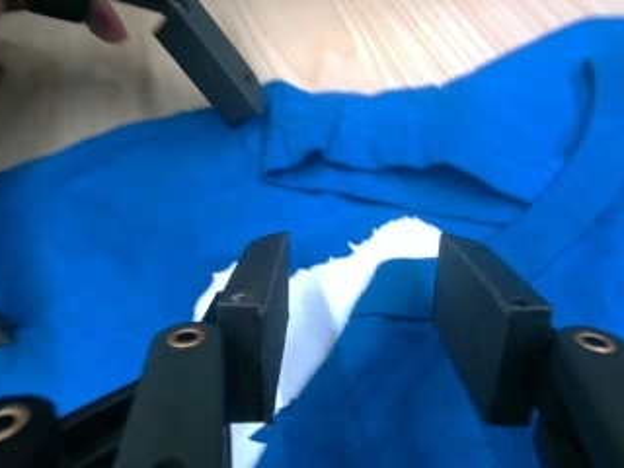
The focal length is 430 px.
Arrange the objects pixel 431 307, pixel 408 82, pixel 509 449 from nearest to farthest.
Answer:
pixel 509 449 < pixel 431 307 < pixel 408 82

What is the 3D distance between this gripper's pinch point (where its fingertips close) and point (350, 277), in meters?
0.011

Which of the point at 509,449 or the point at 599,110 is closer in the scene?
the point at 509,449

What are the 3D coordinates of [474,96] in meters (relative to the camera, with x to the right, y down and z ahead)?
(0.057, -0.048, 0.146)

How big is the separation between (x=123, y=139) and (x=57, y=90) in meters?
0.046

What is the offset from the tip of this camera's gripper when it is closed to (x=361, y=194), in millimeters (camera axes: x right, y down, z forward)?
(5, -19, 23)

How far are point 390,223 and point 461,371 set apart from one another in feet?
0.190

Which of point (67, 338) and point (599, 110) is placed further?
point (599, 110)

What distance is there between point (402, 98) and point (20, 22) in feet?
0.568

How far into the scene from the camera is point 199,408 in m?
0.051

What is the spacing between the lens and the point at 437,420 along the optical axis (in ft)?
0.335

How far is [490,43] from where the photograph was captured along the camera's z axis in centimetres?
18.0

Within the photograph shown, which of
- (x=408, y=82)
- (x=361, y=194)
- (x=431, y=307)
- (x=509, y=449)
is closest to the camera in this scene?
(x=509, y=449)

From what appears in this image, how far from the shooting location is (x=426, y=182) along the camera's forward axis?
135 mm

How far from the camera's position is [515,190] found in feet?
0.424

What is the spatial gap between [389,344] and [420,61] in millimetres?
122

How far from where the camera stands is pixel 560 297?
0.118 metres

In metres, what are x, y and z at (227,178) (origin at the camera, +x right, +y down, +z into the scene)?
(-0.028, -0.019, 0.143)

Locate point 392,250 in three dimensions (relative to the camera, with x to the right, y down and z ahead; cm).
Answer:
(2.4, 0.5, 12.5)

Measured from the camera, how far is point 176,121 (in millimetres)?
155

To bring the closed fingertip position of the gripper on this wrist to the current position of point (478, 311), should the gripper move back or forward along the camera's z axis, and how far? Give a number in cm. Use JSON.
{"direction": "back", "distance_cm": 3.8}

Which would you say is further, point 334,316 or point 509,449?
point 334,316

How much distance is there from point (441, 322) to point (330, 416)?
3.6cm

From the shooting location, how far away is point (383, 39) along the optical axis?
0.183 metres

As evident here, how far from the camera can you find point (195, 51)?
0.136m

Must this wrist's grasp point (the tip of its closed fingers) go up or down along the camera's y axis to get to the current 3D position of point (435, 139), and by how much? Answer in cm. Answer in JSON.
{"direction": "up", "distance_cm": 3.7}

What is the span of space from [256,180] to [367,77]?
6.8 centimetres
